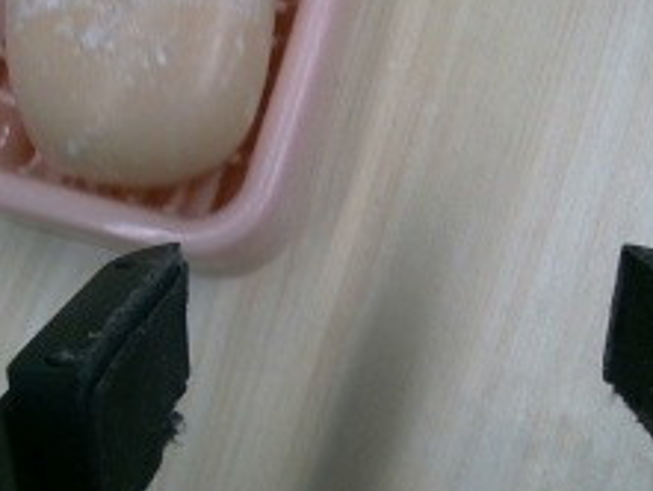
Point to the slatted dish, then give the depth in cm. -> (308, 143), 14.3cm
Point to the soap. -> (137, 25)
